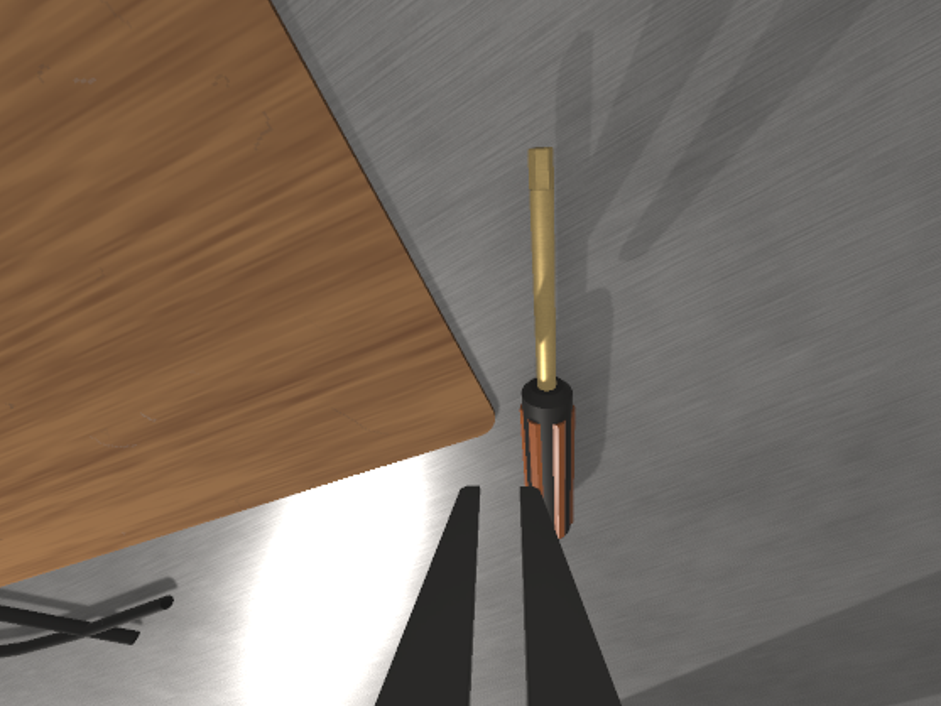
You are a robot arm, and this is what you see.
How far is the screwdriver from the end of the gripper fingers?

around 33 millimeters

How far ahead along the tool axis is the surface at (249, 424) from the TCP?

around 30 millimeters

How much do the fingers need to go left or right to get in line with the surface at (0, 255)?

152 millimeters to the left

I need the approach-axis distance from the fingertips to the surface at (0, 255).

around 40 millimeters

what is distance of the surface at (696, 608) to the camera

around 217 millimeters

